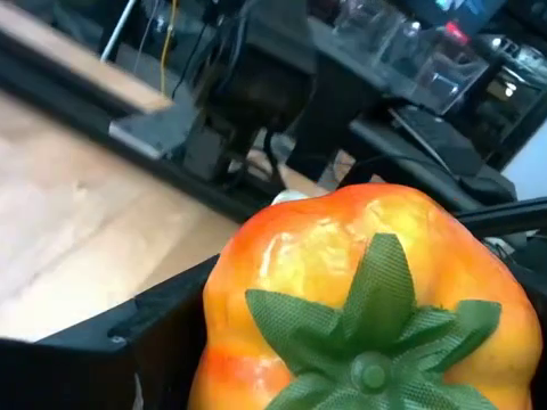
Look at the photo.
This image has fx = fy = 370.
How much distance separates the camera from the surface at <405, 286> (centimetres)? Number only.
6.5
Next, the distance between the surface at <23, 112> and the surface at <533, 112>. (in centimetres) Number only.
262.4
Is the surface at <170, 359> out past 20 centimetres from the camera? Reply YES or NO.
NO
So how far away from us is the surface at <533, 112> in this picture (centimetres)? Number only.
214.0
